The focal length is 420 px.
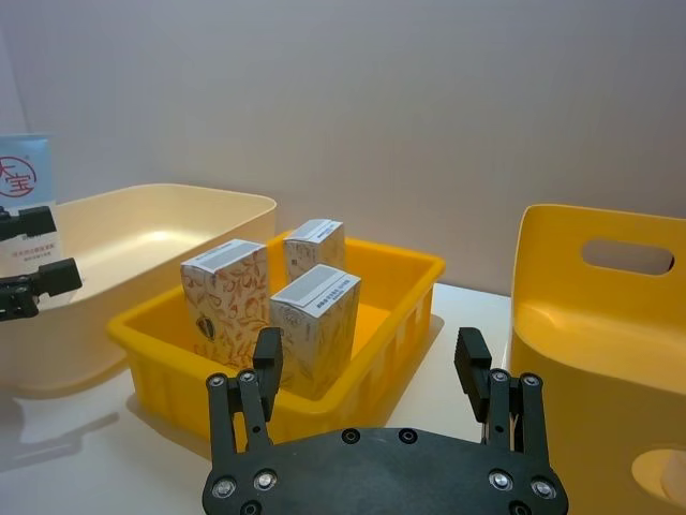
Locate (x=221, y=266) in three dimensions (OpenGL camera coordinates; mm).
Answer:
(-88, -7, -301)

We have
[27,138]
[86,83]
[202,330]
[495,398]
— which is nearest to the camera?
[495,398]

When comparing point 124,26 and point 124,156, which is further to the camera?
point 124,156

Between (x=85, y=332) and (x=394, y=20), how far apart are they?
1.350ft

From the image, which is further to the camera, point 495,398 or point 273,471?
point 495,398

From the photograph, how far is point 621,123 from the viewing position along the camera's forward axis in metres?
0.394

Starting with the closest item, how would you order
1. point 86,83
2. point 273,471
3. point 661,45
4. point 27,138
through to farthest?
point 273,471 < point 661,45 < point 27,138 < point 86,83

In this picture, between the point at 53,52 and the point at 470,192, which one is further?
the point at 53,52

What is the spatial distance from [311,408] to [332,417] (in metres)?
0.013

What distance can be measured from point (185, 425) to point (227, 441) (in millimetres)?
188

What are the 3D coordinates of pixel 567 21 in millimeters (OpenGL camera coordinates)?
(205, 216, -383)

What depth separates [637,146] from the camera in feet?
1.298

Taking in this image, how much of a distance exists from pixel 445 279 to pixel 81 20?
63.1 cm

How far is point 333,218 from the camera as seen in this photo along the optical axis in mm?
553

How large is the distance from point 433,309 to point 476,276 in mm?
80

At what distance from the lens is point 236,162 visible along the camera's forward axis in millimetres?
585

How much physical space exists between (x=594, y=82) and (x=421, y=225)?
223 mm

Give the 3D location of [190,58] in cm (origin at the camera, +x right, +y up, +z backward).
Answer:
(-20.5, 26.4, -55.4)

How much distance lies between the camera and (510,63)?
412 millimetres

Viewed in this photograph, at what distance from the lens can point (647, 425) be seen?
0.177m

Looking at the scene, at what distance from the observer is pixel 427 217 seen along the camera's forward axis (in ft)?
1.646

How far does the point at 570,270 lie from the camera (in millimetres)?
437

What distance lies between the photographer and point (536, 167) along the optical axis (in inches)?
17.19
